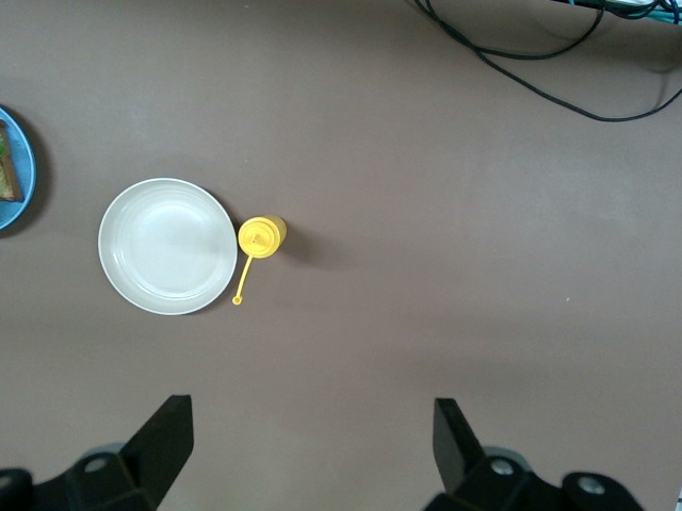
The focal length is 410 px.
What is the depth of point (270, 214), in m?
0.61
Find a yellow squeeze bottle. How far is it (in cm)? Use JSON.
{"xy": [261, 233], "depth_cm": 46.3}
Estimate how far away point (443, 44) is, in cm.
58.5
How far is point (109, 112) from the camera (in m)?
0.59
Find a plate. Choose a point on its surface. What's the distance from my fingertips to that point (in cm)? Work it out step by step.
Where the fingertips would meet: at (316, 407), depth: about 16.4 cm
Plate: at (166, 245), depth: about 60.7 cm
Forward = object depth - fingertip depth = 60.7 - 16.4 = 44.3 cm
Right of the fingertips: about -25.0 cm
Down from the fingertips: about -7.7 cm
Total distance = sqrt(forward^2 + right^2 + down^2) = sqrt(44.3^2 + (-25.0)^2 + (-7.7)^2) = 51.4 cm
